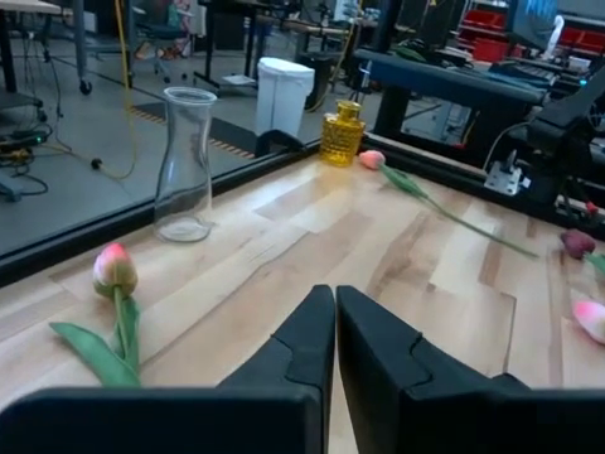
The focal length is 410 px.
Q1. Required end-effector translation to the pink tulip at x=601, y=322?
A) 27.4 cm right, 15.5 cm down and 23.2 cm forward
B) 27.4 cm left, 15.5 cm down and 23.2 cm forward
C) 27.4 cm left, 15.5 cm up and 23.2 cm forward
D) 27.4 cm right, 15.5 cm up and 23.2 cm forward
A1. A

